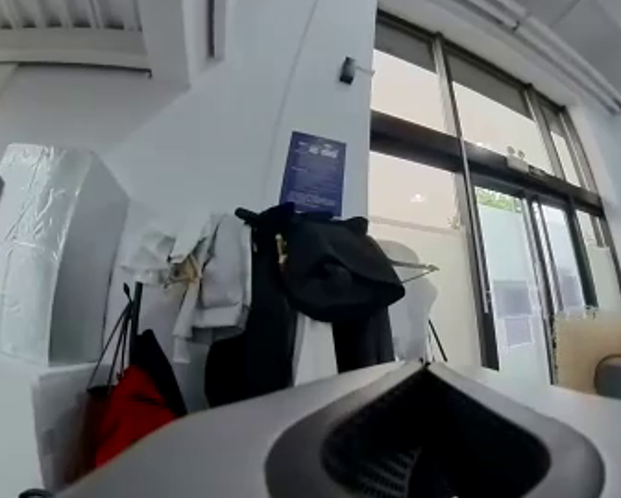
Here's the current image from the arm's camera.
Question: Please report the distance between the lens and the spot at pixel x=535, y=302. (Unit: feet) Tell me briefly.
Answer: It's 6.1 feet away.

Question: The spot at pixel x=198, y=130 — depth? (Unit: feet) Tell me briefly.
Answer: 4.6 feet.

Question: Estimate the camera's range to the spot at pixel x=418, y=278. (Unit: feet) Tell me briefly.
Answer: I'd say 3.6 feet.

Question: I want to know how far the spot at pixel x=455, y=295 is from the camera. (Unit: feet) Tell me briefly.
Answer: Maybe 5.9 feet.

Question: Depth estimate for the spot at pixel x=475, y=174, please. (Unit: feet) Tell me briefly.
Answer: Approximately 7.0 feet.

